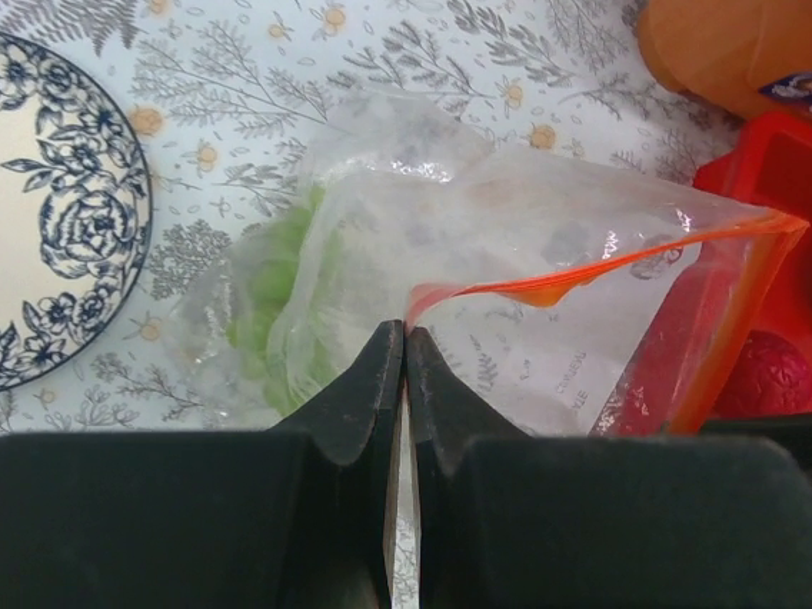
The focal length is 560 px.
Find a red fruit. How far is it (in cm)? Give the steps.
Position in the image: (771, 380)
Edges: (734, 368), (807, 404)
Size in the image = sqrt((807 - 734)^2 + (404 - 368)^2) = 81 px
Real size ≈ 5.0 cm
Depth = focal length * real size / size in the image = 560 * 5.0 / 81 = 34.6 cm
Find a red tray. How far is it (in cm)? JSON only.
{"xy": [794, 166], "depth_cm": 38.8}
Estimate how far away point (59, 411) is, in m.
0.34
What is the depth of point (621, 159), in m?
0.42
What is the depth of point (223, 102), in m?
0.37
